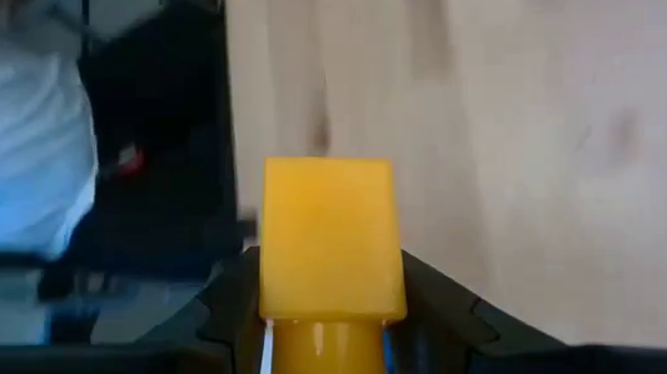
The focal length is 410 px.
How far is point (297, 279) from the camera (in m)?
0.09
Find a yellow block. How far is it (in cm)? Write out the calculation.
Location: (330, 235)
Edge pixels: (258, 285), (404, 285)
Apparent size = 404 - 258 = 146 px
True size ~ 3.0 cm
Distance from the camera = focal length * true size / apparent size = 410 * 3.0 / 146 = 8.4 cm
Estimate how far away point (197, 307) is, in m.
0.07
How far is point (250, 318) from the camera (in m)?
0.07
